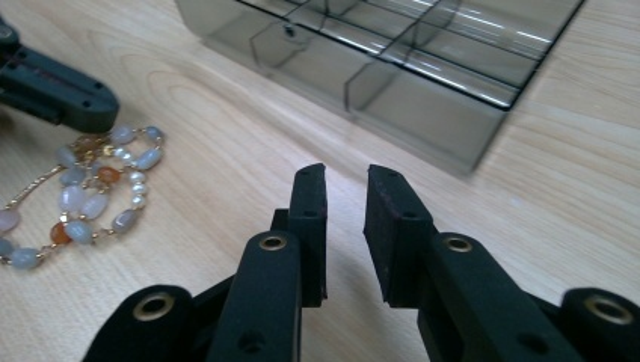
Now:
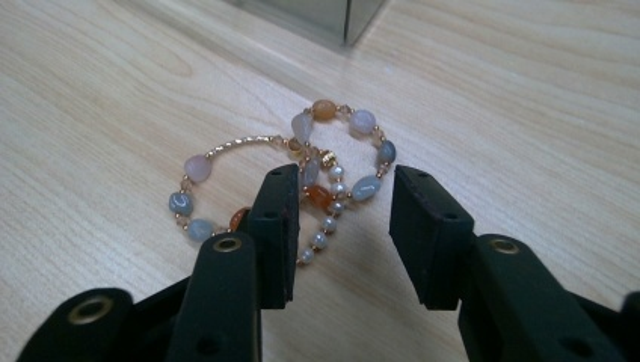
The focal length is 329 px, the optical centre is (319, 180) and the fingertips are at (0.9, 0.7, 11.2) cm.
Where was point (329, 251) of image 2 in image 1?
out of view
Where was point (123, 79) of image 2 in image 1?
[233, 182]
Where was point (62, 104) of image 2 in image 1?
[175, 201]
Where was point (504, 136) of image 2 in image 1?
out of view
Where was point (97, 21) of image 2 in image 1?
[218, 124]
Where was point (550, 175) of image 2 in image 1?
out of view
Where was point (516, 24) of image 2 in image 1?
out of view
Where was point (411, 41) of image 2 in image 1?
[537, 172]
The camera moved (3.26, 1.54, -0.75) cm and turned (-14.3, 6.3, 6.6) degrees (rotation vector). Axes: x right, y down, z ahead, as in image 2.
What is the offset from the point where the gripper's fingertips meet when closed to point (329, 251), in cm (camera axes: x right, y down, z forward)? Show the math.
In image 1: out of view, so can't triangulate
Depth by eye ≈ 11.8 cm
Right of the camera = (x − centre x) × depth / focal length = (329 − 319) × 11.8 / 329 = 0.4 cm
Down from the camera = (y − centre y) × depth / focal length = (251 − 180) × 11.8 / 329 = 2.5 cm
Offset = (right, down, depth) − fingertips = (0.4, 2.5, 11.8) − (0.9, 0.7, 11.2) = (-0.5, 1.8, 0.6) cm
Between the fingers? no
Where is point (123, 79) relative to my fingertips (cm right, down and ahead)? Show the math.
In image 1: (233, 182)
Lens distortion: small
With the camera's turn undone = (233, 182) rotated by (14.3, -6.3, -6.6) degrees = (186, 110)
Parallax in x = 186 − 123 = 63 px
Pixels from centre = 186 − 319 = -133 px
Depth = (focal length × move right − pixels from centre × move ahead) / parallax = (329 × 3.26 − (-133) × (-0.75)) / 63 = (1072.54 − 99.75) / 63 = 972.79 / 63 = 15.4 cm
Right of the camera = (x − centre x) × depth / focal length = (123 − 319) × 15.4 / 329 = -9.2 cm
Down from the camera = (y − centre y) × depth / focal length = (79 − 180) × 15.4 / 329 = -4.7 cm
Offset = (right, down, depth) − fingertips = (-9.2, -4.7, 15.4) − (0.9, 0.7, 11.2) = (-10.1, -5.4, 4.2) cm
Between the fingers? no
